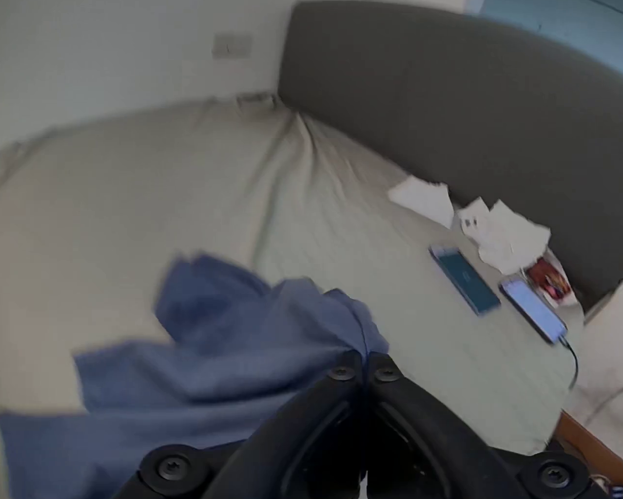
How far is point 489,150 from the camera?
51.8 cm

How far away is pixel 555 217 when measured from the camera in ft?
1.427

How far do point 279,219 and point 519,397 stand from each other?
19.52 inches

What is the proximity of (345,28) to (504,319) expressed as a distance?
968 millimetres

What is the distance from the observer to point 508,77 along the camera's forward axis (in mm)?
416

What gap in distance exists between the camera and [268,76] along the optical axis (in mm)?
1158

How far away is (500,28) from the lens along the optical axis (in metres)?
0.377

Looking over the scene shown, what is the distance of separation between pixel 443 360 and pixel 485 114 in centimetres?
53.7

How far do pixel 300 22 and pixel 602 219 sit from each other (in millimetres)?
1247

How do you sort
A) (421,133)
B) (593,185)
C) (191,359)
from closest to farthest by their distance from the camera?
(191,359) → (593,185) → (421,133)

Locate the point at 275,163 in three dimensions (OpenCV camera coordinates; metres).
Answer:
(-0.095, -0.214, 0.677)

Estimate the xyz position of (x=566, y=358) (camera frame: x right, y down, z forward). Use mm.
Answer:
(432, 208, 320)

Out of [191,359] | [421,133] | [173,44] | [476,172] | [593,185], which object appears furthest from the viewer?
[173,44]

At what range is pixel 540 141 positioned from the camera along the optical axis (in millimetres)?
411

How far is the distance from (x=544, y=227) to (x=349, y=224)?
44.3 centimetres

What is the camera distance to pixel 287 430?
6.4 cm

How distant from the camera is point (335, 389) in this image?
83 mm

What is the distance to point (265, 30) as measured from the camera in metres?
0.984

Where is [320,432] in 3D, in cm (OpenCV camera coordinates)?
(0.0, 4.9, 6.5)

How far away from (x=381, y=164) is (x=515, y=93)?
427 mm

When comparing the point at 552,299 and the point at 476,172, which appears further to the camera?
the point at 476,172

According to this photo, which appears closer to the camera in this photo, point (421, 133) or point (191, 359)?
point (191, 359)
